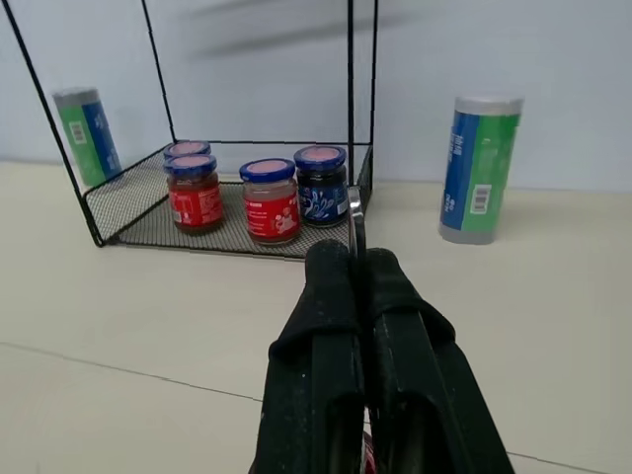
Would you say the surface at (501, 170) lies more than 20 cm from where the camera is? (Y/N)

Y

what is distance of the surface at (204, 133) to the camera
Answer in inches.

It's roughly 23.5 in from the lens.

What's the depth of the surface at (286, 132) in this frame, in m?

Estimated at 0.561 m.

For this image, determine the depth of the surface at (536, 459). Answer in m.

Its depth is about 0.214 m.

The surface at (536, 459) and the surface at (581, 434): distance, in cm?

Roughly 3.4 cm.

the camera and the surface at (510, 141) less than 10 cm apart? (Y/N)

N

